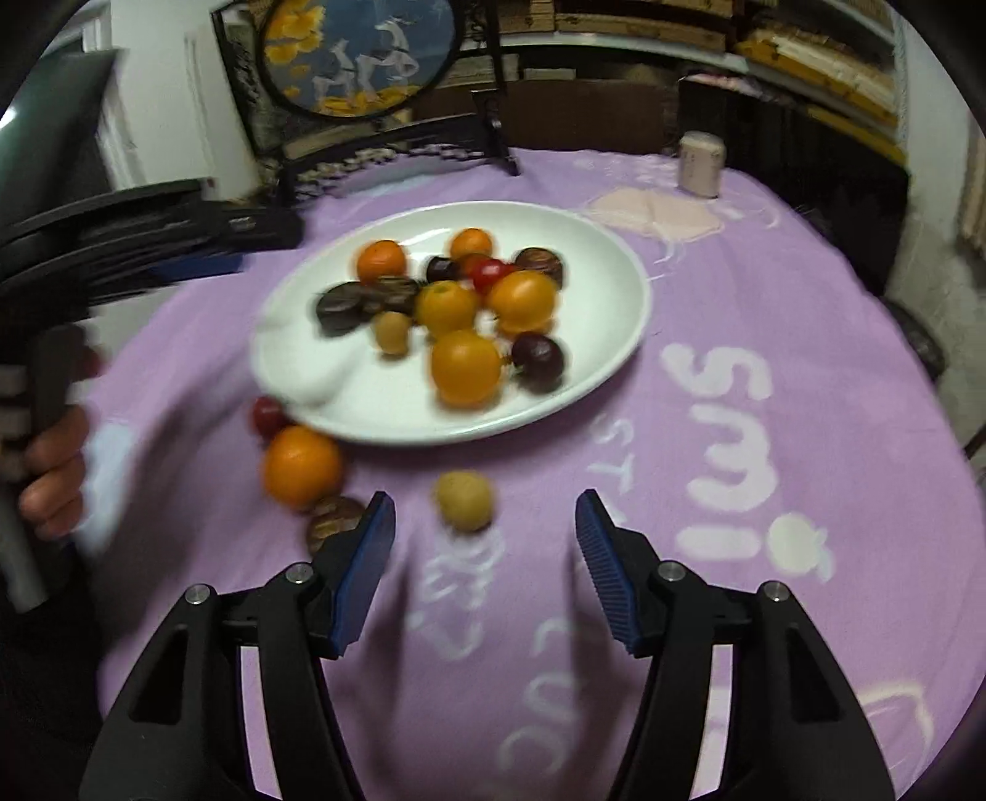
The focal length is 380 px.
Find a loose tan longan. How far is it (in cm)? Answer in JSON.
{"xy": [463, 500], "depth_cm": 14.3}
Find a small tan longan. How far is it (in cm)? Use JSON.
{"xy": [392, 331], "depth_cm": 20.7}
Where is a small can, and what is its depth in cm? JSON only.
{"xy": [701, 154], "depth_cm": 35.8}
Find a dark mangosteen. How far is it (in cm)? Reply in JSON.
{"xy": [333, 521], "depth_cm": 13.9}
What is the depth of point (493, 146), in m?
0.504
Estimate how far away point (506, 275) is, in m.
0.227
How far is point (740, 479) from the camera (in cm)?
15.0
